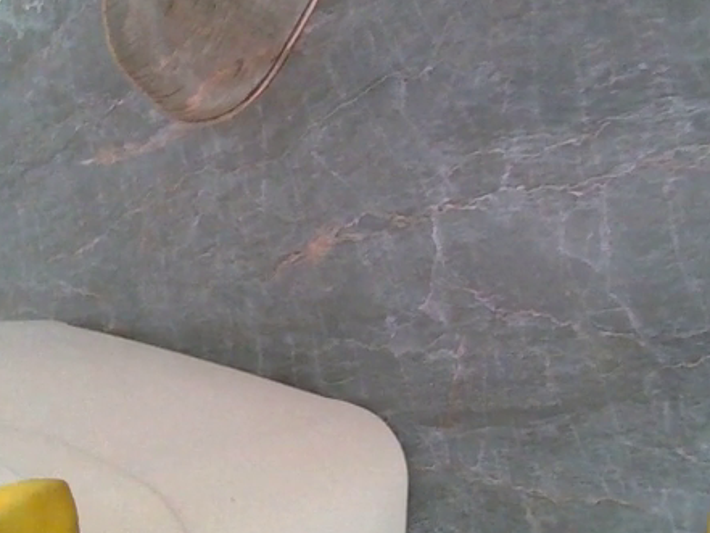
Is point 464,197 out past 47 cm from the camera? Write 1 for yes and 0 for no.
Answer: 0
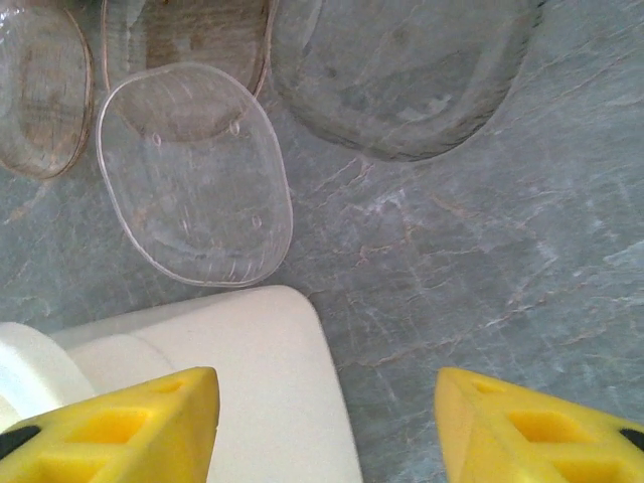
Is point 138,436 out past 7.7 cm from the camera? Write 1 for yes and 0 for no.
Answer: 0
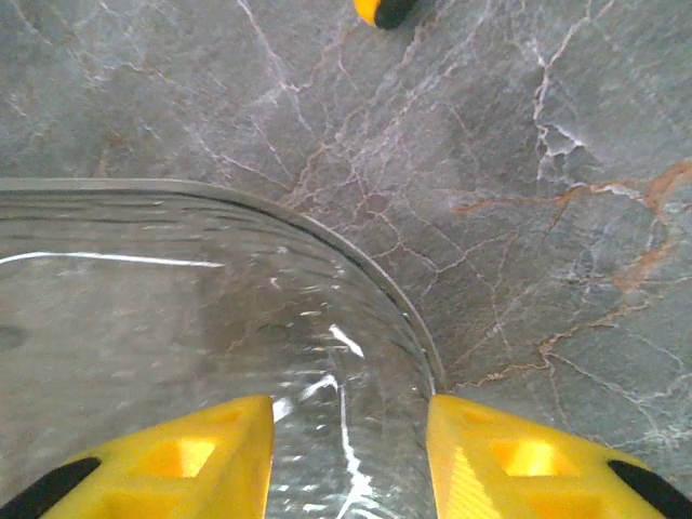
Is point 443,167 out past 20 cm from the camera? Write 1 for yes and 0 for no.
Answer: 0
